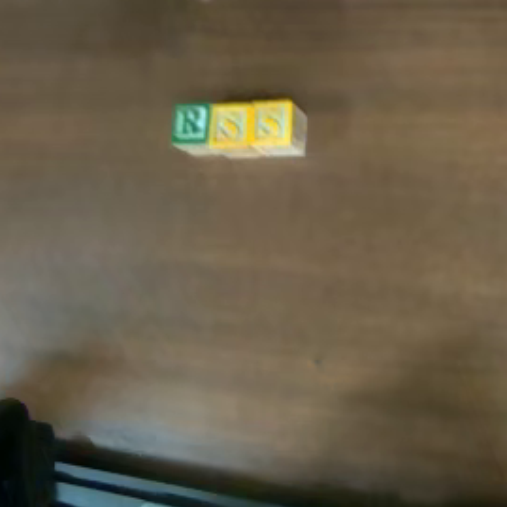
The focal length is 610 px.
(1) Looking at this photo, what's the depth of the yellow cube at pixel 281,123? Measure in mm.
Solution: approximately 415 millimeters
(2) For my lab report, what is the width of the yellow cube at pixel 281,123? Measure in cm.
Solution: approximately 3.6 centimeters
